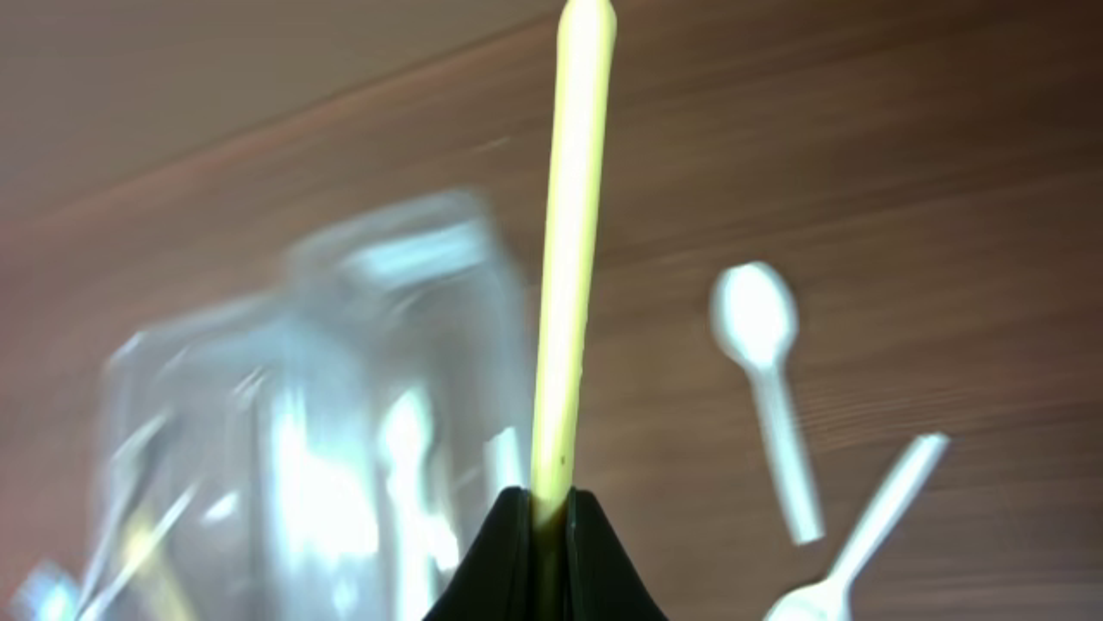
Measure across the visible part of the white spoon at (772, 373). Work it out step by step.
Physical span ~ 16.1 cm
Endpoints: (737, 268), (821, 520)
Span in pixels = sqrt((821 - 737)**2 + (520 - 268)**2) = 266 px
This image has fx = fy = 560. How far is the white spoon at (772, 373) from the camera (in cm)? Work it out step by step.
Distance from the camera = focal length * physical span / span in pixels = 560 * 16.1 / 266 = 33.9 cm
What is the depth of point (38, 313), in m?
0.54
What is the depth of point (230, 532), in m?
0.42
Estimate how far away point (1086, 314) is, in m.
0.32
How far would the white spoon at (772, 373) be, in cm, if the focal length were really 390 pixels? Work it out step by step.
Distance from the camera = focal length * physical span / span in pixels = 390 * 16.1 / 266 = 23.6 cm
